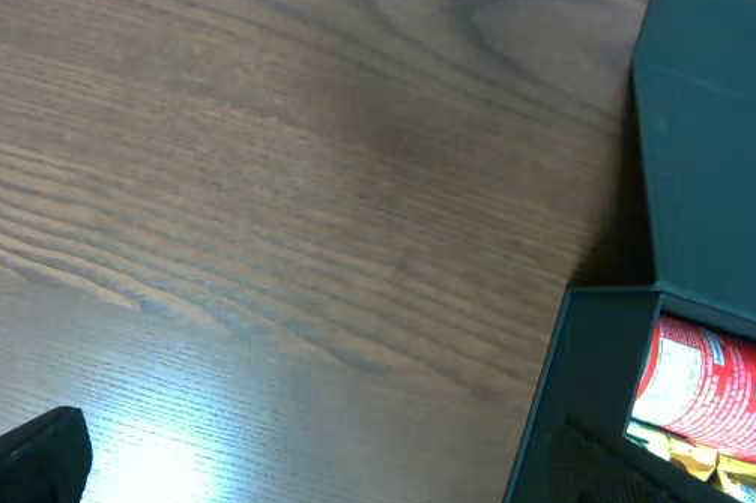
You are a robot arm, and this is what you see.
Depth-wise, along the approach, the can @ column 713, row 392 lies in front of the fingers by 13.0 cm.
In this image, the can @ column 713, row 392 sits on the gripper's right.
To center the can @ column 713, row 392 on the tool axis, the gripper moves 21.2 cm to the right and 10.2 cm down.
